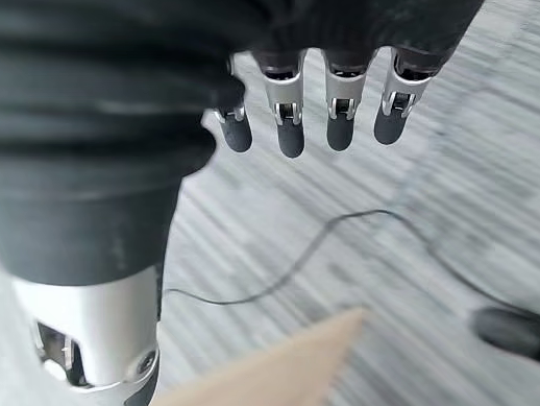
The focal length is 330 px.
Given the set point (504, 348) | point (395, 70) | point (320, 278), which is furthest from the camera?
point (320, 278)

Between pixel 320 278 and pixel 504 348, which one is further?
pixel 320 278

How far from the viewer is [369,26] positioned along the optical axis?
0.235 ft

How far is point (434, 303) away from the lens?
0.589 m

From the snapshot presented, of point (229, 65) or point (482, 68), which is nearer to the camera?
point (229, 65)

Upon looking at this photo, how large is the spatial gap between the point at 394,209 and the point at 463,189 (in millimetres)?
122

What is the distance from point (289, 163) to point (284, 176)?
34mm

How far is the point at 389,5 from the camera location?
0.066m

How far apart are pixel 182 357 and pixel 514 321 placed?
810 millimetres

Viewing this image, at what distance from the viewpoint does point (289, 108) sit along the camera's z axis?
150 mm

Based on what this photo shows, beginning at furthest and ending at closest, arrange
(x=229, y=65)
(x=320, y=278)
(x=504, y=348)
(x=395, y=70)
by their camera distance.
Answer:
1. (x=320, y=278)
2. (x=504, y=348)
3. (x=395, y=70)
4. (x=229, y=65)

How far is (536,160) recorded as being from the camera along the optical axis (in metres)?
0.532

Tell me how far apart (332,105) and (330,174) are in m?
0.561

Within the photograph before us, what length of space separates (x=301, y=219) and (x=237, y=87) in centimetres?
69.5

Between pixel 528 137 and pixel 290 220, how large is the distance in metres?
0.469

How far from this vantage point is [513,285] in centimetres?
52.9

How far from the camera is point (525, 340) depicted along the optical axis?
497 mm

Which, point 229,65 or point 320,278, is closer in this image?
point 229,65

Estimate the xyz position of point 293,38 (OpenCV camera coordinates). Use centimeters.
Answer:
(0.5, -3.5, 7.3)

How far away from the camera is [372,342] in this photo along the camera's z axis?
641 mm

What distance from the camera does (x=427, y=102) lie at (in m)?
0.629

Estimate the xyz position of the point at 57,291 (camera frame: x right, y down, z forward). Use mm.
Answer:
(-31, 13, 48)

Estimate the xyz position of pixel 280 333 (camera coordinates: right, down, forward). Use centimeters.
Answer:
(2.5, 30.7, 75.6)
